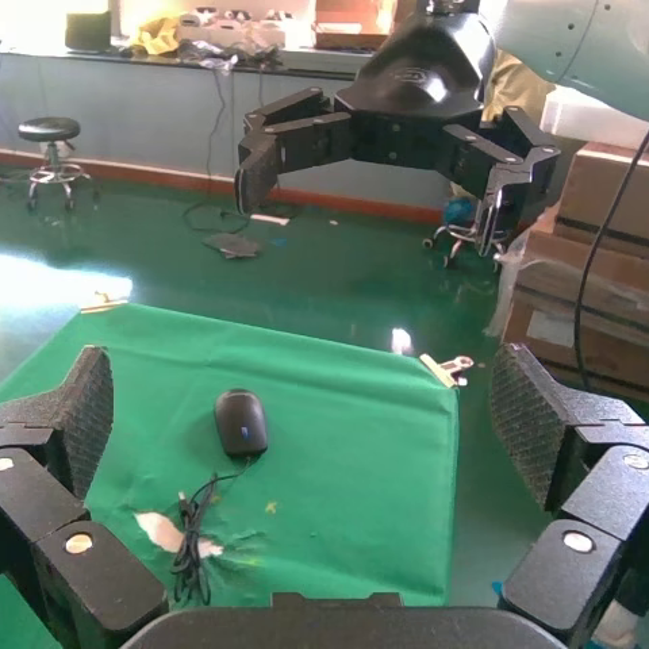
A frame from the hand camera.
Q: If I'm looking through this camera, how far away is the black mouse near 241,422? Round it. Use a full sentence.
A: The image puts the black mouse near 241,422 at a depth of 28 inches.
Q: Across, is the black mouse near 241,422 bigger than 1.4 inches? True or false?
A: true
